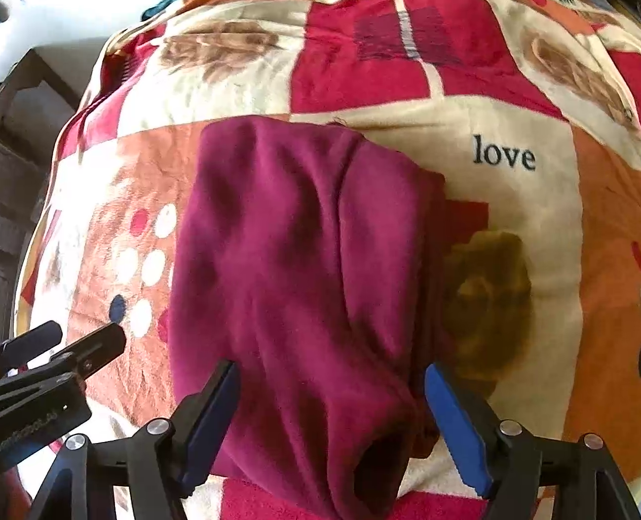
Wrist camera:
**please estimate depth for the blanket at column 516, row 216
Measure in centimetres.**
19.8

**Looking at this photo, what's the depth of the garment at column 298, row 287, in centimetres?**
17.0

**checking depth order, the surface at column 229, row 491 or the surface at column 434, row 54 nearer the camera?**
surface at column 229, row 491

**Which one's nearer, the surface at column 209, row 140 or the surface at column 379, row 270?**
surface at column 379, row 270

